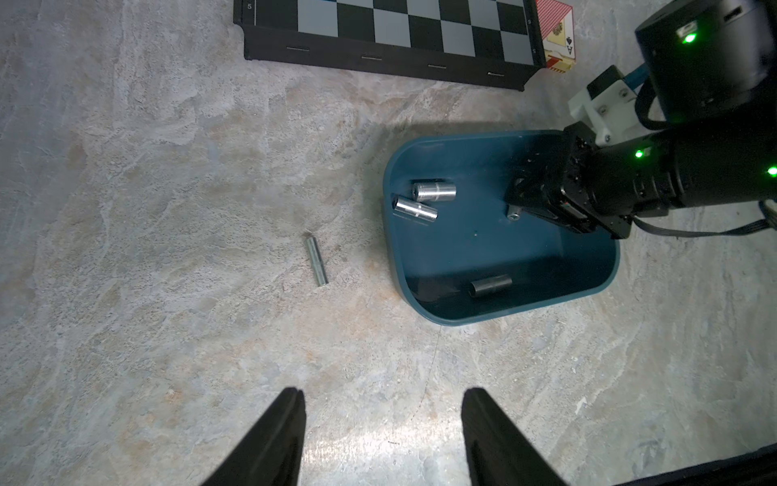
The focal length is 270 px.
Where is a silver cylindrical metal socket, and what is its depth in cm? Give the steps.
Position in the image: (427, 191)
Edges: (412, 191), (456, 191)
Apparent size = 456 - 412 = 44 px
True size ≈ 5.1 cm
Distance from the camera = focal length * true size / apparent size = 270 * 5.1 / 44 = 31.3 cm
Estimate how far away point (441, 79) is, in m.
0.34
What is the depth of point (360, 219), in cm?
29.6
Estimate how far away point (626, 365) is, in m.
0.33
